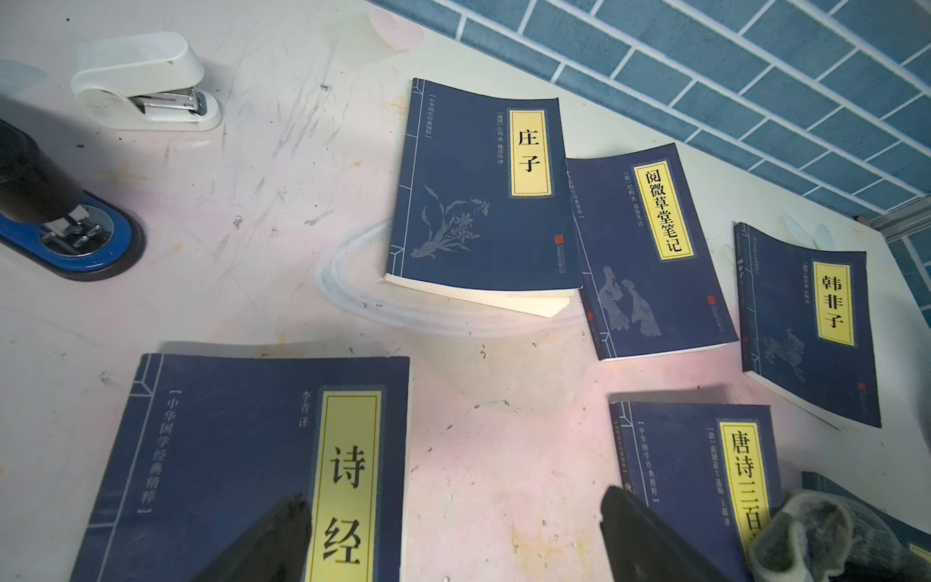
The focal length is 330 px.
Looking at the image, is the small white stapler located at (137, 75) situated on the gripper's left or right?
Confirmed: left.

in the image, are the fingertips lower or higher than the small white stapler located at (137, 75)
The fingertips are lower in the image.

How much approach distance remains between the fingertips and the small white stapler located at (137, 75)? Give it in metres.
0.149 m along the approach axis.

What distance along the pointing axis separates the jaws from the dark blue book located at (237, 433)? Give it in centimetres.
Still 5.0 cm.

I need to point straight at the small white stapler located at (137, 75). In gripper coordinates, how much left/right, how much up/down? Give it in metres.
The gripper should go 0.171 m left and 0.115 m up.

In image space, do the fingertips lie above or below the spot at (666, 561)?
The fingertips appear above the spot at (666, 561) in the picture.

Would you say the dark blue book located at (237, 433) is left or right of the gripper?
Left, I think.

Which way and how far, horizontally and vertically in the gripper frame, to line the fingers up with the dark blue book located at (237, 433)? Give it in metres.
The in-plane displacement from the gripper axis to the dark blue book located at (237, 433) amounts to 0.102 m left and 0.028 m down.

